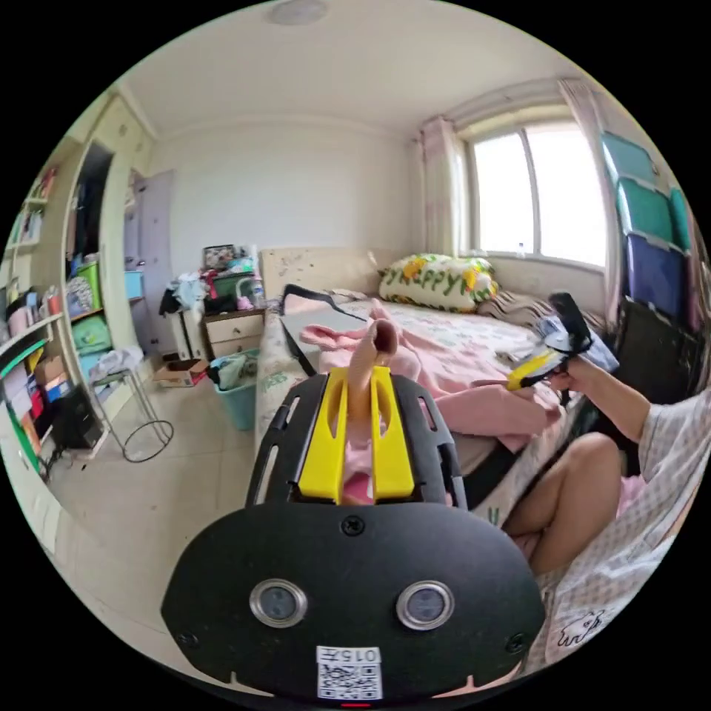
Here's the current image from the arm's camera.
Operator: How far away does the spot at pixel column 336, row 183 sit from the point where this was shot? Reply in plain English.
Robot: The spot at pixel column 336, row 183 lies at roughly 2.03m from the camera.
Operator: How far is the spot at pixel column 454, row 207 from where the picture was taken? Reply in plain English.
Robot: From the viewpoint of this photo, the spot at pixel column 454, row 207 is 1.83m away.
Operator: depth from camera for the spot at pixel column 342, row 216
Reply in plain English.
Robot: Measured from the camera, the spot at pixel column 342, row 216 is 2.24m away.
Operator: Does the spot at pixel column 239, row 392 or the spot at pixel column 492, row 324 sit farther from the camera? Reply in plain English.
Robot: Ranking the spot at pixel column 239, row 392 and the spot at pixel column 492, row 324 by depth, the farther comes out as the spot at pixel column 492, row 324.
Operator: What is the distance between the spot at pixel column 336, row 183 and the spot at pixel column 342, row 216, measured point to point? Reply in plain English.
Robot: The distance from the spot at pixel column 336, row 183 to the spot at pixel column 342, row 216 is 0.47m.
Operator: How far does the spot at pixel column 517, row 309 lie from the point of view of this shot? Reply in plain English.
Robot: Looking through the camera, the spot at pixel column 517, row 309 is about 1.35m away.
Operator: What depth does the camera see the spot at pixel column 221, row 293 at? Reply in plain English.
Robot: Along the camera's viewing axis, the spot at pixel column 221, row 293 is 1.73m out.
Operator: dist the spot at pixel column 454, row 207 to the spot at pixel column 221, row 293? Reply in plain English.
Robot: The spot at pixel column 221, row 293 lies at a distance from the spot at pixel column 454, row 207 of about 2.70m.
